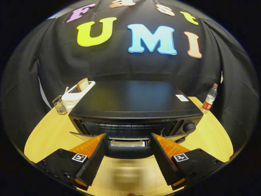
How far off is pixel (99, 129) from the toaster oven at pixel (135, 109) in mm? 192mm
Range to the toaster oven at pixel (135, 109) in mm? 178mm
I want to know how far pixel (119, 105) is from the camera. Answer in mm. 191mm
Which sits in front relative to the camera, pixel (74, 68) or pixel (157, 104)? Pixel (157, 104)
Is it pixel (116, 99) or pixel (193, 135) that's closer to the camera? Pixel (116, 99)
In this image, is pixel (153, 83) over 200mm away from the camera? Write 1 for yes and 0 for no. 1
